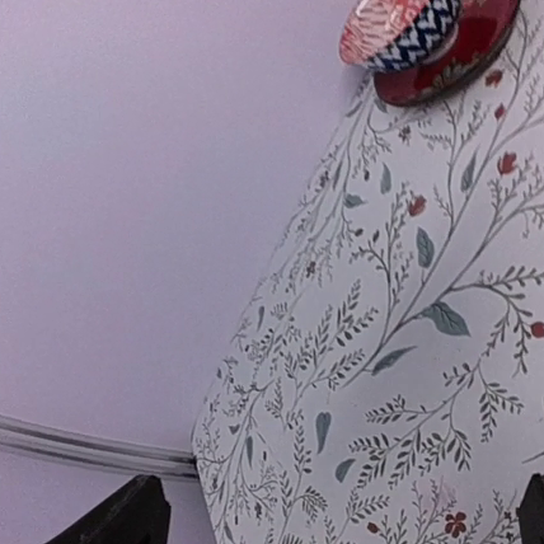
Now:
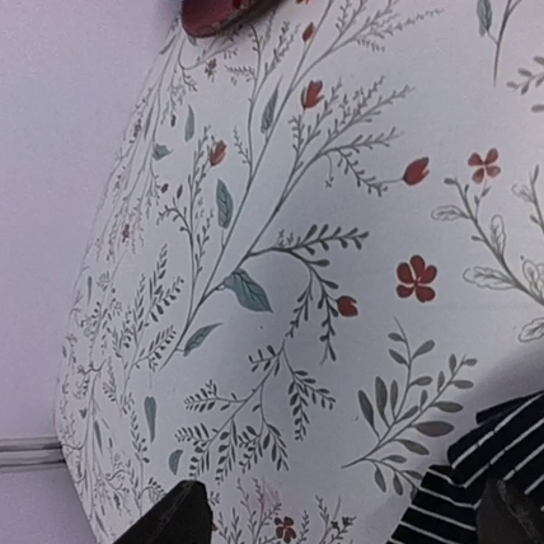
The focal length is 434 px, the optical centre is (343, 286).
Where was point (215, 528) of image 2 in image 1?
[376, 529]
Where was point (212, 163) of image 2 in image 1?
[412, 213]
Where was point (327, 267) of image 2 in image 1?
[523, 300]
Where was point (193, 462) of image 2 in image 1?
[366, 469]
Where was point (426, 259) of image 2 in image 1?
out of view
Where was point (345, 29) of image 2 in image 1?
[532, 112]
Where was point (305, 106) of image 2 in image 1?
[502, 172]
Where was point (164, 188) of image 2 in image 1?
[358, 232]
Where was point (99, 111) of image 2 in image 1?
[288, 160]
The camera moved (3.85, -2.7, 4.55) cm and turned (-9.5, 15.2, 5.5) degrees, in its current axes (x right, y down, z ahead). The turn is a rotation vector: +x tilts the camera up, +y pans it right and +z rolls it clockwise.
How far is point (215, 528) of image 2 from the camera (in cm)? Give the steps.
In image 1: (376, 529)
Lens distortion: too large to triangulate
Depth by eye: about 21.0 cm
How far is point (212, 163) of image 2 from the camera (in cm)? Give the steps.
In image 1: (412, 213)
Lens distortion: too large to triangulate
Depth by eye: about 23.6 cm
